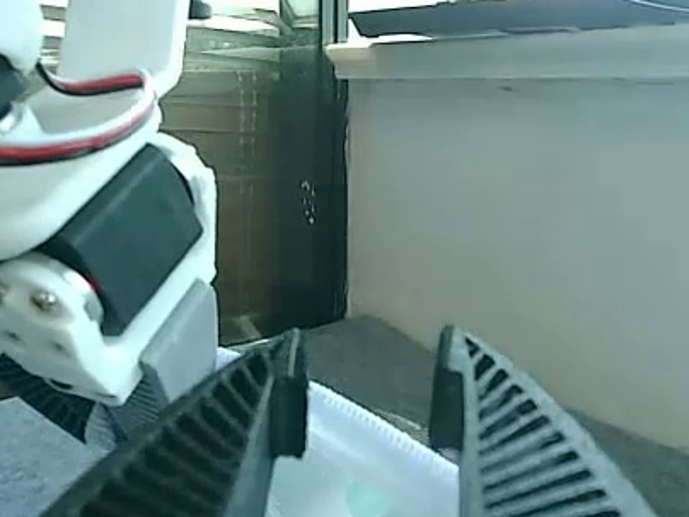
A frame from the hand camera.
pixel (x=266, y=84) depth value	73.2 centimetres.
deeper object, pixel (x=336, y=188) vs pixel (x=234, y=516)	Pixel (x=336, y=188).
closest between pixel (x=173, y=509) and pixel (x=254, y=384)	Pixel (x=173, y=509).
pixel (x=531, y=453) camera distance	9.6 centimetres.
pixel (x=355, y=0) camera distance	72.8 centimetres.
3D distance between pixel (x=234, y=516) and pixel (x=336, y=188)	67.3 centimetres.
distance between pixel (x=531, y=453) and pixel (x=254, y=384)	4.0 centimetres.
